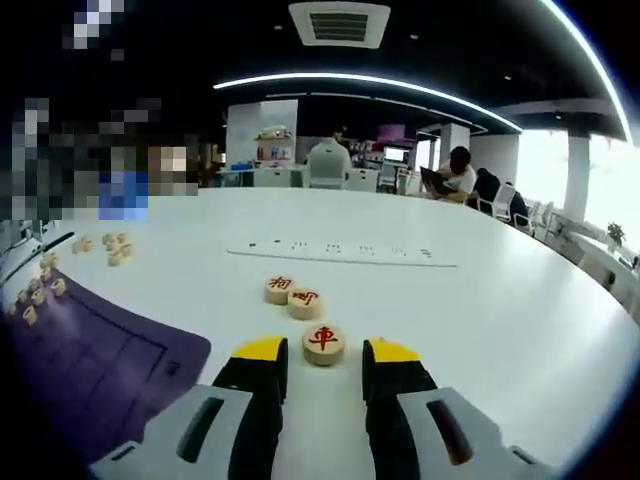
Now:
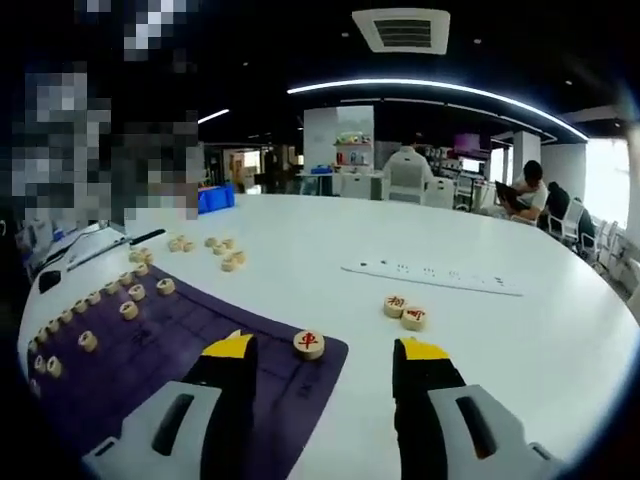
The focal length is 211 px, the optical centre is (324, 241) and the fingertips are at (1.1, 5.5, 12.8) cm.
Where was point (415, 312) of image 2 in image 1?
[304, 294]
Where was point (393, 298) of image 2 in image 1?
[277, 279]
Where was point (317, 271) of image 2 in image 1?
[200, 257]
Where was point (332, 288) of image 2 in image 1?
[210, 274]
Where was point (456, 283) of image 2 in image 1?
[369, 258]
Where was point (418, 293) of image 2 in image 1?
[313, 272]
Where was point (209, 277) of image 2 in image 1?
[95, 274]
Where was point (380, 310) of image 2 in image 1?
[260, 295]
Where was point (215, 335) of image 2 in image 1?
[85, 334]
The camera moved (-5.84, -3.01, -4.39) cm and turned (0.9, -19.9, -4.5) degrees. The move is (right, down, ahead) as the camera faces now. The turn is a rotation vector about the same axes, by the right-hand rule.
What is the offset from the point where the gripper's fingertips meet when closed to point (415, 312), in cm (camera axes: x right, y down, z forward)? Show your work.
Same point in image 1: (304, 294)
Lens distortion: too large to triangulate
Depth: about 19.6 cm
Right of the camera: about 9.4 cm
Down from the camera: about 7.4 cm
Offset = (right, down, depth) - fingertips = (9.4, 7.4, 19.6) - (1.1, 5.5, 12.8) = (8.3, 1.9, 6.8) cm
Between the fingers? no
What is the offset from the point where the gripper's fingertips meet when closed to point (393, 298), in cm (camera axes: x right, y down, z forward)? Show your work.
Same point in image 1: (277, 279)
Lens distortion: too large to triangulate
Depth: about 22.2 cm
Right of the camera: about 7.7 cm
Down from the camera: about 6.4 cm
Offset = (right, down, depth) - fingertips = (7.7, 6.4, 22.2) - (1.1, 5.5, 12.8) = (6.6, 0.9, 9.4) cm
Between the fingers? no
